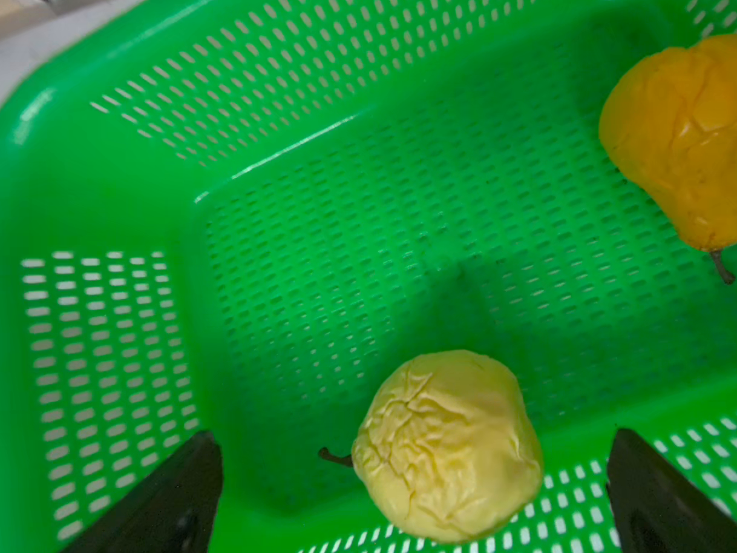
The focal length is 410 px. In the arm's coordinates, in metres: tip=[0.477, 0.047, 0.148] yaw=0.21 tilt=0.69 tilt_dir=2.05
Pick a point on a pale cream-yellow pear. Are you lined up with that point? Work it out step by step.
Pale cream-yellow pear: pixel (445, 446)
Going straight down, the gripper lands at: (444, 398)
Gap right in the picture ≈ 0.001 m
Gap up in the picture ≈ -0.015 m
Picture right, in the arm's axes = (cos(yaw), sin(yaw)) = (cos(0.21), sin(0.21)) = (0.978, 0.208)
Picture up, in the arm's axes = (-sin(yaw), cos(yaw)) = (-0.208, 0.978)
Move = gap right · picture right + gap up · picture up = 0.001 · (0.978, 0.208) + (-0.015) · (-0.208, 0.978) = (0.004, -0.014) m
New position = tip + move = (0.477, 0.047) + (0.004, -0.014) = (0.481, 0.033) m
Length of the move = √(0.004² + (-0.014)²) = 0.015 m
Lined up (within 0.02 m)? 0.015 < 0.02, so yes
